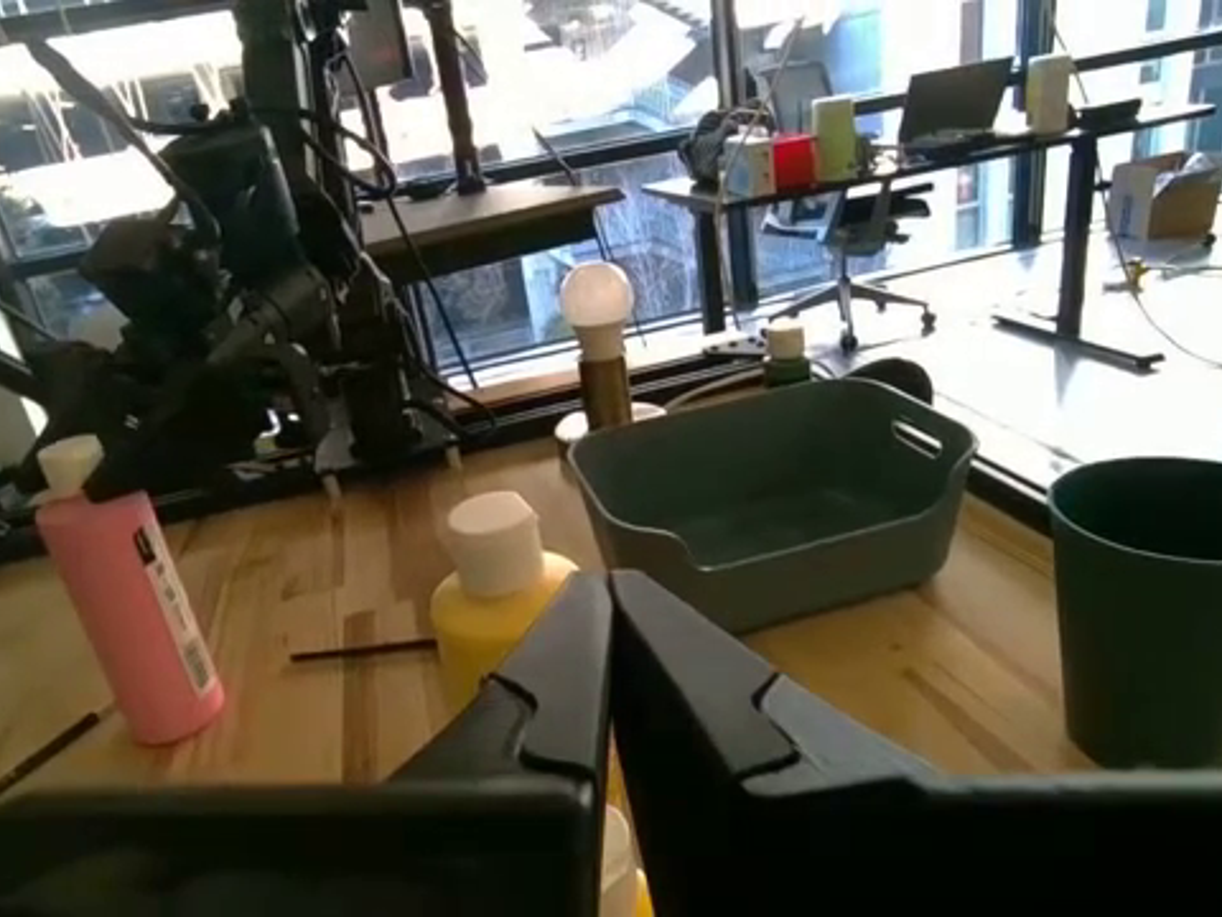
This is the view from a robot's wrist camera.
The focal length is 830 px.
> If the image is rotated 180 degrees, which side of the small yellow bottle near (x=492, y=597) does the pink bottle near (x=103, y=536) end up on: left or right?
Right.
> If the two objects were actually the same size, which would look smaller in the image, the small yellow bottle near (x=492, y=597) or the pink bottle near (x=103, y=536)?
The pink bottle.
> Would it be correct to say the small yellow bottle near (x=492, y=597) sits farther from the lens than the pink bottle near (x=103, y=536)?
No.
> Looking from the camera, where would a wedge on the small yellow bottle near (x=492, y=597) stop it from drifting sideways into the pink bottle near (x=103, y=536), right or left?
Left.
